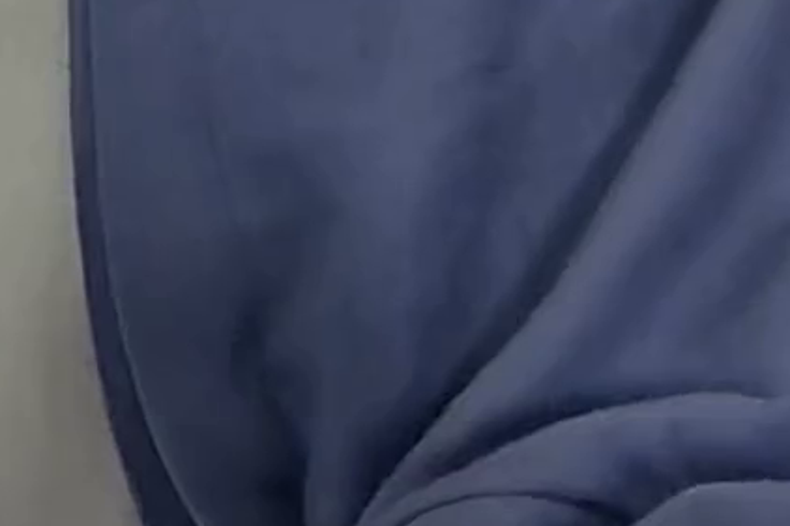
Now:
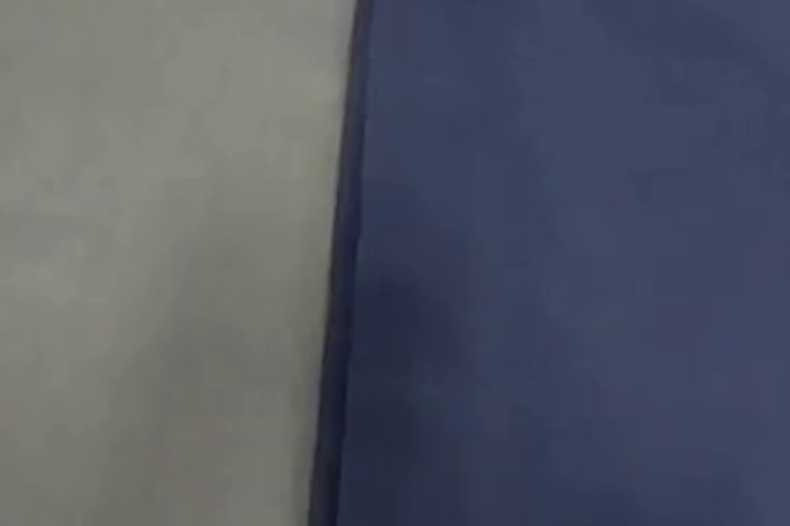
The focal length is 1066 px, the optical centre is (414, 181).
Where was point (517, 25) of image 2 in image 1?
out of view
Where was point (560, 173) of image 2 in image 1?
out of view
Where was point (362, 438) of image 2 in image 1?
out of view
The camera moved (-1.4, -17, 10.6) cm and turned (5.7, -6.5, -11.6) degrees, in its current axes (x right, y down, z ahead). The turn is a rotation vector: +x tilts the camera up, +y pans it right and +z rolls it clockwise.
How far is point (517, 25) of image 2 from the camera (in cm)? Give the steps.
Match in image 1: out of view, so can't triangulate
Depth ≈ 23.6 cm
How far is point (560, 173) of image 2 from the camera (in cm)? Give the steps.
Match in image 1: out of view, so can't triangulate
Depth ≈ 21.1 cm
